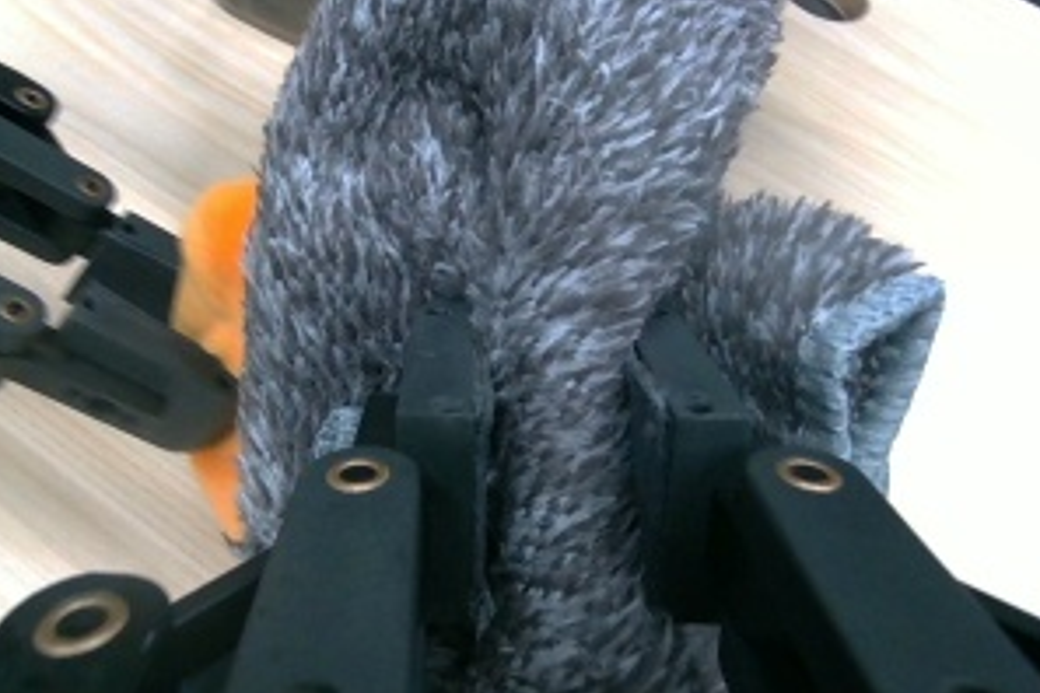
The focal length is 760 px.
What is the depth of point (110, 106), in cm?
26.4
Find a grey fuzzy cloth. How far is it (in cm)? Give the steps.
Position in the image: (541, 113)
Opposite edges: (250, 304), (943, 304)
Size in the image = 943 − 250 = 693 px
Physical size ≈ 8.7 cm
Depth = focal length × physical size ÷ size in the image = 760 × 8.7 ÷ 693 = 9.5 cm
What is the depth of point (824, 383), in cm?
9.2
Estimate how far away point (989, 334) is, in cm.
28.3
